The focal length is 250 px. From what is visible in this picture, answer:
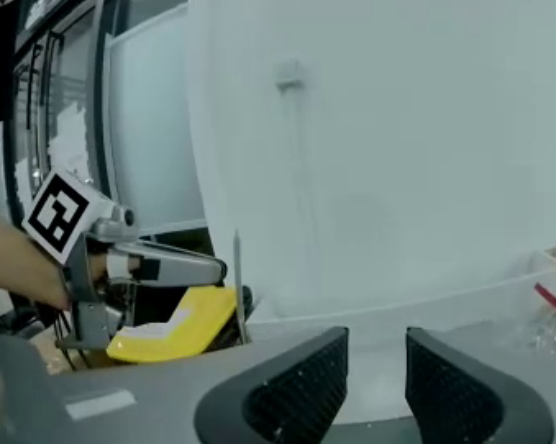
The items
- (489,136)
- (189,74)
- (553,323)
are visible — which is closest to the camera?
(553,323)

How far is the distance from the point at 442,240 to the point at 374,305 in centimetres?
33.2

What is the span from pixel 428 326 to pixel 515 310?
27.6cm

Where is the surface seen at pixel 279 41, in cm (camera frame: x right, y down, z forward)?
(-3.5, -59.1, 73.7)

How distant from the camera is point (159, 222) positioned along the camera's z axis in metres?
1.43

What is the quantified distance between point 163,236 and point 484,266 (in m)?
1.58

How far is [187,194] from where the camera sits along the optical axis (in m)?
1.32

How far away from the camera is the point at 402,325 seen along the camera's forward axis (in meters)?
0.59

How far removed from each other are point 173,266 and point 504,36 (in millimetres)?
1077

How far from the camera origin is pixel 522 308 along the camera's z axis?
0.46 m

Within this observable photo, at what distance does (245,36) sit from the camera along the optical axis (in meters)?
0.77

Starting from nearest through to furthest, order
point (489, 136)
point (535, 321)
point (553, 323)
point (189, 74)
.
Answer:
point (553, 323) < point (535, 321) < point (489, 136) < point (189, 74)

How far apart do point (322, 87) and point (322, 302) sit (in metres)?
0.72

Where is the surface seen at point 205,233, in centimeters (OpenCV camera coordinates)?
(-38.2, 6.1, 138.4)

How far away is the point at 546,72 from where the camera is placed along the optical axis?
427 millimetres

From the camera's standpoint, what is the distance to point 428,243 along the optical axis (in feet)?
2.29

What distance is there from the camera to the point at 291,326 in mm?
698

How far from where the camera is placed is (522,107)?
496mm

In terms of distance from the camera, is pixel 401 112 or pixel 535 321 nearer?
pixel 535 321

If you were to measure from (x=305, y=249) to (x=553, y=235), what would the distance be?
93.2 cm

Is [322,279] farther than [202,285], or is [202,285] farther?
[322,279]

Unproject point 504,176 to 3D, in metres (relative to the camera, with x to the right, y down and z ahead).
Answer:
(0.717, -0.150, 0.567)
